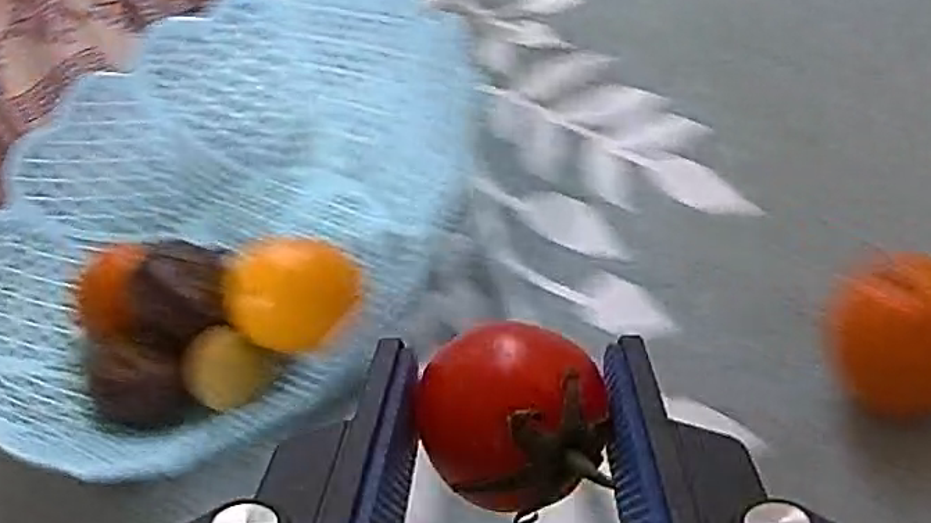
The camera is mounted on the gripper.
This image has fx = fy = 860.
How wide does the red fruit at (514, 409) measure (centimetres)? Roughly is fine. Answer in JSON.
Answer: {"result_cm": 3}
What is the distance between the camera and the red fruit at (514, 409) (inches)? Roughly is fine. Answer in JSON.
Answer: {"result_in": 4}
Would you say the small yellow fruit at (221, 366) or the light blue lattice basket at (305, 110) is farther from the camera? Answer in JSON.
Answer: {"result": "light blue lattice basket"}
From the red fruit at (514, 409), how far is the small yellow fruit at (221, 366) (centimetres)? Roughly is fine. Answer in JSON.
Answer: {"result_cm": 17}
